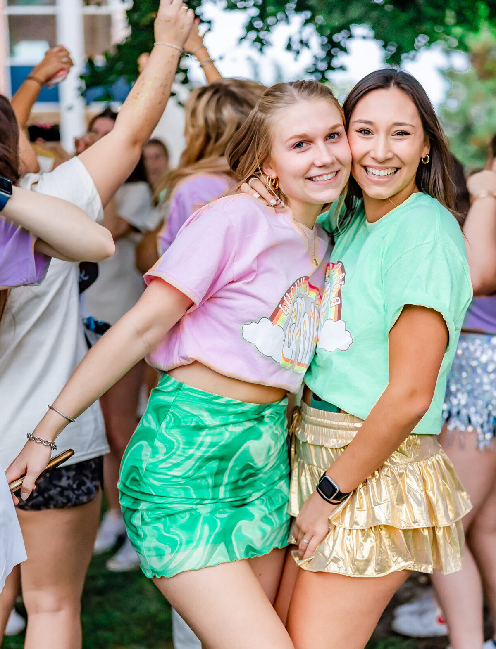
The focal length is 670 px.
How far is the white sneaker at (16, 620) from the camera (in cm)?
280.7
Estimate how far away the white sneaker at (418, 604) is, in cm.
296.3
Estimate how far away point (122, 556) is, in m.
3.369
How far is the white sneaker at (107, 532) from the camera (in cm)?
362.1
